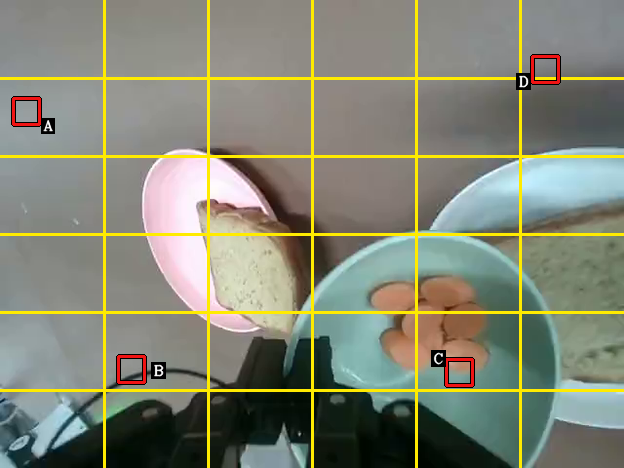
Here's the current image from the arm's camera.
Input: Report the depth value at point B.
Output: 68 centimetres
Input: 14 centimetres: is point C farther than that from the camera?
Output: Yes
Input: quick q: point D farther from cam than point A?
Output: No
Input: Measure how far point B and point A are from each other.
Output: 45 centimetres
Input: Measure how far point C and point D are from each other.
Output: 17 centimetres
